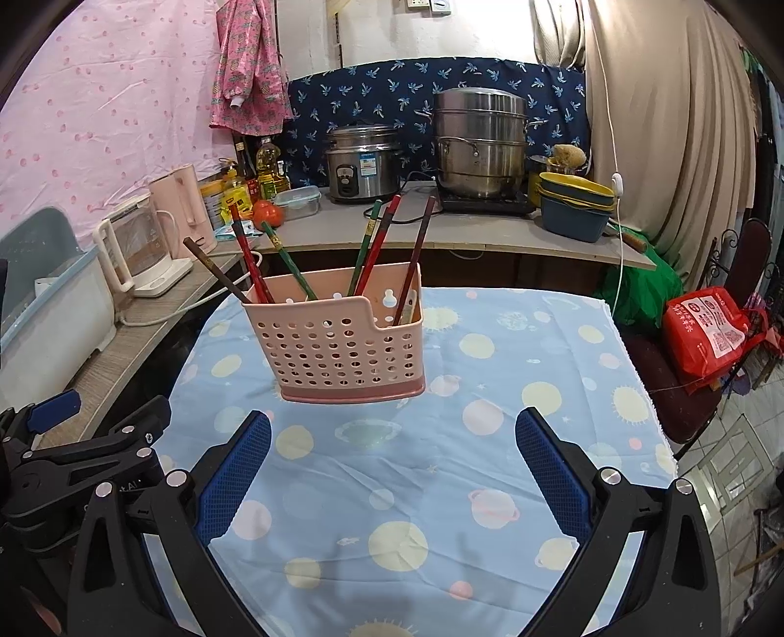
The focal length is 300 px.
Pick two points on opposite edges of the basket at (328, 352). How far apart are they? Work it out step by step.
Physical span ≈ 15.8 cm
Edges: (329, 270), (342, 403)
Apparent span = √((342 - 329)² + (403 - 270)²) = 134 px
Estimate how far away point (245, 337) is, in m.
0.47
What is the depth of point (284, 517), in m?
0.24
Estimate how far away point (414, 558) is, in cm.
20.9
